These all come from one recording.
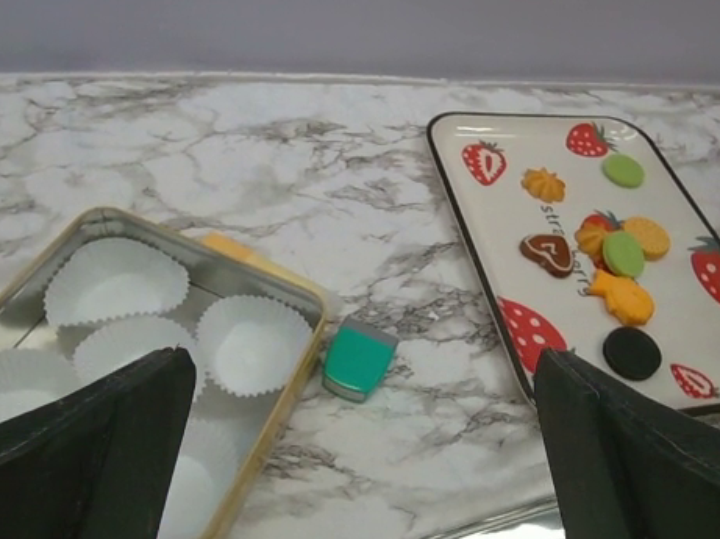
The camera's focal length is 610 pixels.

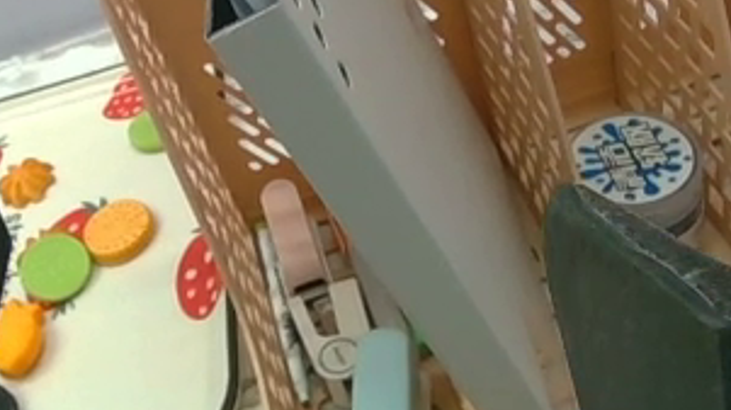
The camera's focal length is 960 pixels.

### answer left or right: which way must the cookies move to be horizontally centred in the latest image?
right

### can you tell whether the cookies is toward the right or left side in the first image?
right

